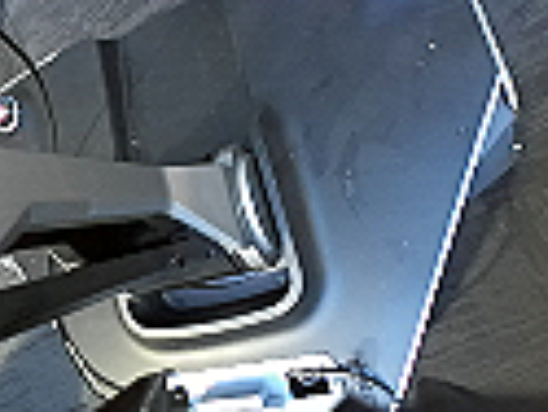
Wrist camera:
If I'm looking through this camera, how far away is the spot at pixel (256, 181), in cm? 39.2 cm
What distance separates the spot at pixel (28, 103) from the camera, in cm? 53.1 cm
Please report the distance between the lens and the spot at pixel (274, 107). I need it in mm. 435 mm
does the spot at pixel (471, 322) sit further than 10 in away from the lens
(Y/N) Y
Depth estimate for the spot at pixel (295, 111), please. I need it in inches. 16.8 in
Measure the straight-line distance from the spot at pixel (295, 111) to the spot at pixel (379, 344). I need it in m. 0.251 m
